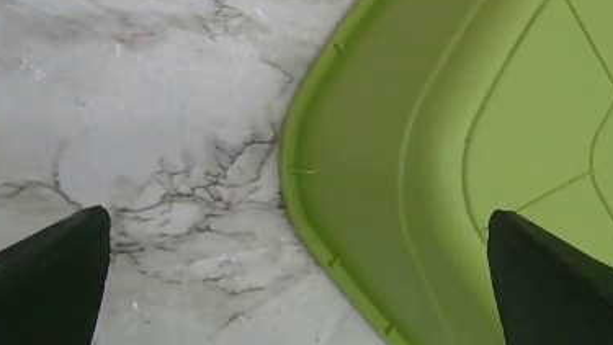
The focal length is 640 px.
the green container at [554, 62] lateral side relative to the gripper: right
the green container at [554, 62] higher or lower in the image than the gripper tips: higher
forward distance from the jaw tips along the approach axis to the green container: 11.8 cm
